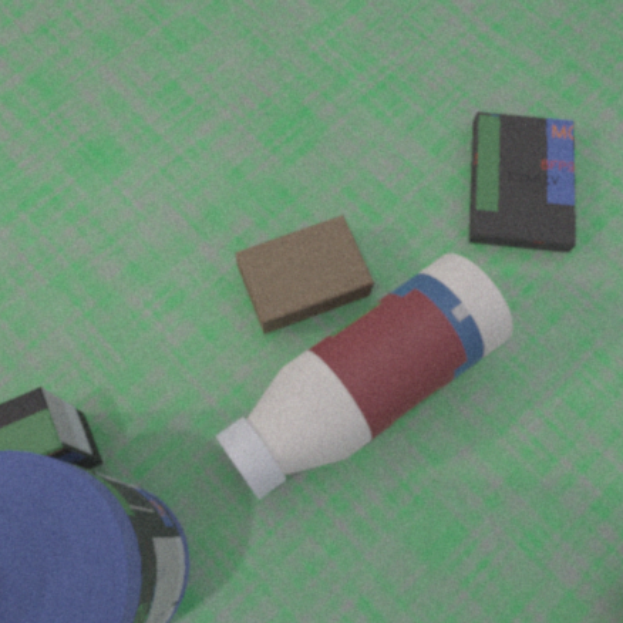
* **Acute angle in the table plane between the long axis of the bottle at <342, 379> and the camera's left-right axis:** 36 degrees
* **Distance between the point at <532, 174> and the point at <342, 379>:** 0.148 metres
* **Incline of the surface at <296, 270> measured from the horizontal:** 0 degrees
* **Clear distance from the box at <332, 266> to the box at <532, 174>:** 0.054 metres
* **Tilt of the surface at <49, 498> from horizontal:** 57 degrees
